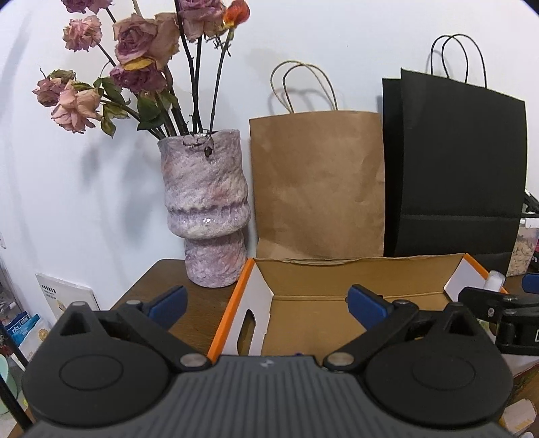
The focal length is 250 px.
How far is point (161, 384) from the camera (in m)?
0.05
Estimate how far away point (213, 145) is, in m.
0.31
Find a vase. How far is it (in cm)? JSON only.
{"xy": [206, 190], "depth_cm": 33.2}
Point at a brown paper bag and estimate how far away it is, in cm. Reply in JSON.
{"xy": [319, 164], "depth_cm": 35.6}
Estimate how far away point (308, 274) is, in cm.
34.4
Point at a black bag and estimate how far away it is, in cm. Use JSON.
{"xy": [455, 140], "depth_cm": 26.5}
